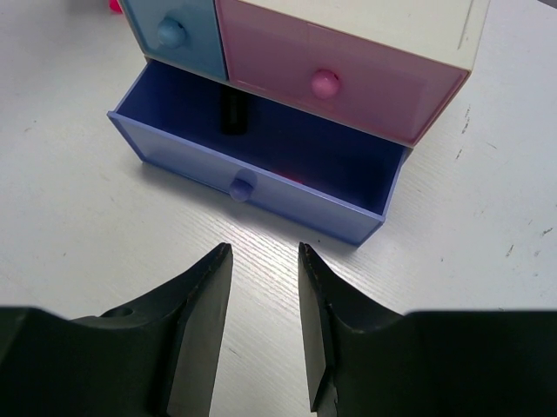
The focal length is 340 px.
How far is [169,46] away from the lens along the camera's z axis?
24.1 centimetres

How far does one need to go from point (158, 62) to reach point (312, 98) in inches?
5.53

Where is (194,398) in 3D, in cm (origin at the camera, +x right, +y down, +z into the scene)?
(-2.2, 4.7, 8.6)

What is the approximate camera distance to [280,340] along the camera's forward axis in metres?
0.277

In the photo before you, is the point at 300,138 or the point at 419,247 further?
the point at 300,138

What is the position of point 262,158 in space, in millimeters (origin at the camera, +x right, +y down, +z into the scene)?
(-16, -54, 335)

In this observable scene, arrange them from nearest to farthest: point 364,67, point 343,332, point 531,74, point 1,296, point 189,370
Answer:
point 343,332
point 189,370
point 364,67
point 1,296
point 531,74

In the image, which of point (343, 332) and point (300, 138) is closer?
point (343, 332)

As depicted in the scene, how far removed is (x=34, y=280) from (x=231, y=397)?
19.7cm

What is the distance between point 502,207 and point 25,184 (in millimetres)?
457

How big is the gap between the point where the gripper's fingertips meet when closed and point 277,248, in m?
0.156

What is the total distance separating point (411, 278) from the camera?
0.975 feet

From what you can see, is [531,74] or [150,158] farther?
[531,74]

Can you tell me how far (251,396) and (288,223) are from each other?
145mm

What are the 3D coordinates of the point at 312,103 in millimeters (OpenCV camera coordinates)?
(25, -82, 253)

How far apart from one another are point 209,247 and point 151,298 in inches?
8.64

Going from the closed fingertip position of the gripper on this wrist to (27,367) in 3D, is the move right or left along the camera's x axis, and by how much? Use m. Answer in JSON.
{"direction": "left", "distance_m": 0.019}

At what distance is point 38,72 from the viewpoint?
14.50 inches

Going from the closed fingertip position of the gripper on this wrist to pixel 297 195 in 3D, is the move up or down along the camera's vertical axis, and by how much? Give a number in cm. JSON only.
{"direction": "up", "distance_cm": 3.0}

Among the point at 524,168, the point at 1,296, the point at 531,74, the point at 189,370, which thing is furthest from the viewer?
the point at 531,74

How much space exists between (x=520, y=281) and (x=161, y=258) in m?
0.318

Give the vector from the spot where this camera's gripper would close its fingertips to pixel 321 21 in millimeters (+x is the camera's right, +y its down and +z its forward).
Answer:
(30, -124, 40)

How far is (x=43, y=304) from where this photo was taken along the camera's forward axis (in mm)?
284

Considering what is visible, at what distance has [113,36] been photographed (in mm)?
388

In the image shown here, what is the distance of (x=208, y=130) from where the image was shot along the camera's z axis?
34.5 cm

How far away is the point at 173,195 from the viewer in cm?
32.1

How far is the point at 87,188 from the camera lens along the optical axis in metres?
0.321
